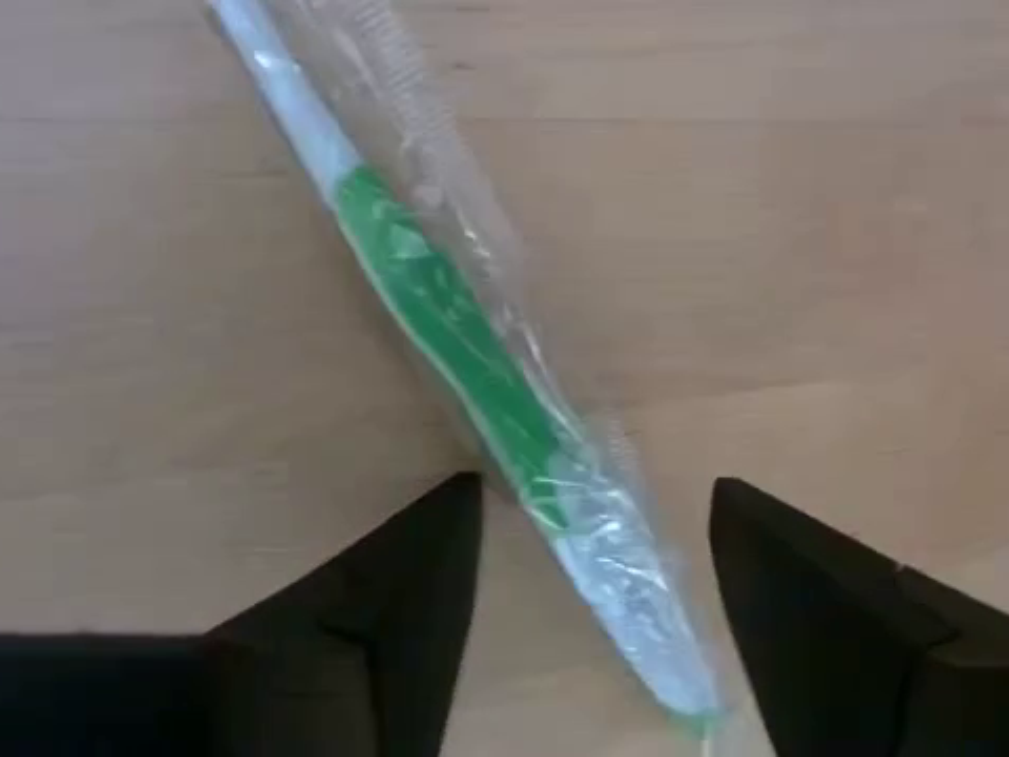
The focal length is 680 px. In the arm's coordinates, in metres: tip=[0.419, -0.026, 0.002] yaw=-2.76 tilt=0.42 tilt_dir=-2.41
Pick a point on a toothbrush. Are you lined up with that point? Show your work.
Toothbrush: pixel (577, 501)
Where the gripper would land: (592, 504)
Gap right in the picture ≈ -0.005 m
Gap up in the picture ≈ 0.003 m
Picture right, in the arm's axes = (cos(yaw), sin(yaw)) = (cos(-2.76), sin(-2.76)) = (-0.928, -0.372)
Picture up, in the arm's axes = (-sin(yaw), cos(yaw)) = (0.372, -0.928)
Move = gap right × picture right + gap up × picture up = -0.005 × (-0.928, -0.372) + 0.003 × (0.372, -0.928) = (0.006, -0.001) m
Target = tip + move = (0.419, -0.026) + (0.006, -0.001) = (0.425, -0.027) m
Distance to move = √(0.006² + (-0.001)²) = 0.006 m
Lined up (within 0.02 m)? 0.006 < 0.02, so yes
